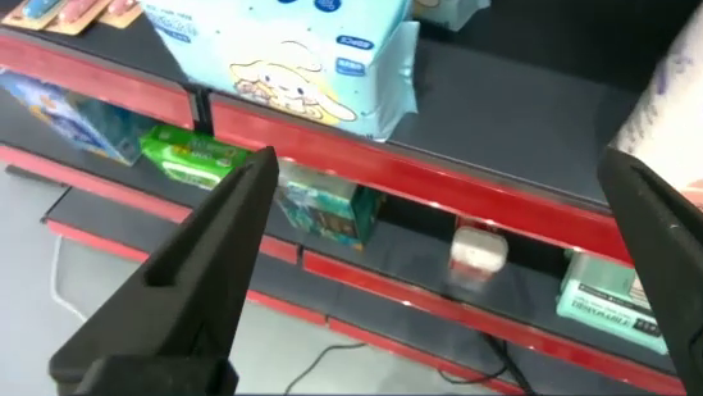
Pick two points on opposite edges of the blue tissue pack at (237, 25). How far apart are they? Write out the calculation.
Physical size: about 20.7 cm
Opposite edges: (141, 4), (413, 66)
Size in the image = sqrt((413 - 141)^2 + (66 - 4)^2) = 279 px
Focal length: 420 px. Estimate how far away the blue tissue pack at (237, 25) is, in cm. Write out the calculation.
Depth = focal length * physical size / size in the image = 420 * 20.7 / 279 = 31.2 cm
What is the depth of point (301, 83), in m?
0.312
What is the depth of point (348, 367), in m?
1.099
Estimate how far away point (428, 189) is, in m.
0.362
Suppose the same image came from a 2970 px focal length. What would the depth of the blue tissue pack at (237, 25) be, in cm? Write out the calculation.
Depth = focal length * physical size / size in the image = 2970 * 20.7 / 279 = 220.4 cm
